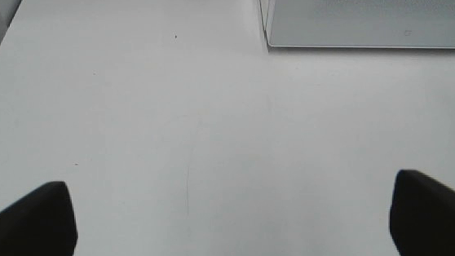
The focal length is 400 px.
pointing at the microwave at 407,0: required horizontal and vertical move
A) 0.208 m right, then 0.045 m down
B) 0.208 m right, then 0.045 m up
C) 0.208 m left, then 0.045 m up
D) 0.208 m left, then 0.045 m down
B

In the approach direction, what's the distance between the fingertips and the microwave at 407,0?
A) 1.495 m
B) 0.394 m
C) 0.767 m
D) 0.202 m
B

